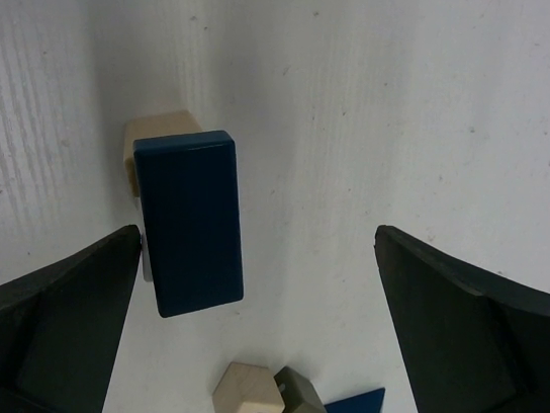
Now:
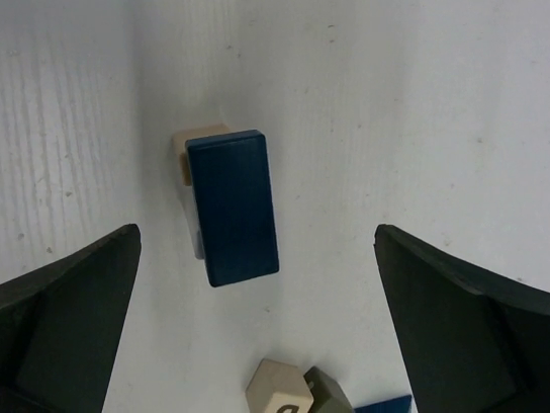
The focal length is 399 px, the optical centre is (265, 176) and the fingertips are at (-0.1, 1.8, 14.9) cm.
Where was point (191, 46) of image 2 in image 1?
[146, 14]
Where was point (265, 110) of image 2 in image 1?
[236, 94]
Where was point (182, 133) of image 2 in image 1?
[135, 122]
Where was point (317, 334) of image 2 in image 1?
[291, 334]
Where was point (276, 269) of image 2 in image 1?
[240, 297]
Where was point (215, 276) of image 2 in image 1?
[166, 305]
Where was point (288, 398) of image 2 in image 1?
[258, 407]
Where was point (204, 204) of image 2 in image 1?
[154, 222]
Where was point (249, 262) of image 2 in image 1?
[208, 289]
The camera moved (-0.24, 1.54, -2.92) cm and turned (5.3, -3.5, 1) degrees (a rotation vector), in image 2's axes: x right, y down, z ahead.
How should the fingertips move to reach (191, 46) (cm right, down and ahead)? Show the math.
Same point in image 1: (146, 14)
Lens distortion: small
Without the rotation = (146, 14) rotated by (-5.3, 3.5, -1) degrees = (173, 60)
Shift in x = 173 - 191 = -18 px
Pixels from centre = 173 - 265 = -92 px
Depth = (focal length · move right - pixels from centre · move ahead) / shift = (399 · (-0.24) - (-92) · (-2.92)) / (-18) = (-95.76 - 268.64) / (-18) = -364.4 / (-18) = 20.2 cm
Right of the camera = (x - centre x) · depth / focal length = (191 - 265) · 20.2 / 399 = -3.7 cm
Down from the camera = (y - centre y) · depth / focal length = (46 - 176) · 20.2 / 399 = -6.6 cm
Offset = (right, down, depth) - fingertips = (-3.7, -6.6, 20.2) - (-0.1, 1.8, 14.9) = (-3.6, -8.4, 5.3) cm
Between the fingers? no
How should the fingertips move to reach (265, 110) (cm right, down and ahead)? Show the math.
Same point in image 1: (236, 94)
Lens distortion: small
Without the rotation = (236, 94) rotated by (-5.3, 3.5, -1) degrees = (260, 132)
Shift in y = 132 - 110 = 22 px
Pixels from centre = 132 - 176 = -44 px
Depth = (focal length · move down - pixels from centre · move ahead) / shift = (399 · 1.54 - (-44) · (-2.92)) / 22 = (614.46 - 128.48) / 22 = 485.98 / 22 = 22.1 cm
Right of the camera = (x - centre x) · depth / focal length = (265 - 265) · 22.1 / 399 = 0.0 cm
Down from the camera = (y - centre y) · depth / focal length = (110 - 176) · 22.1 / 399 = -3.7 cm
Offset = (right, down, depth) - fingertips = (0.0, -3.7, 22.1) - (-0.1, 1.8, 14.9) = (0.1, -5.5, 7.2) cm
Between the fingers? no
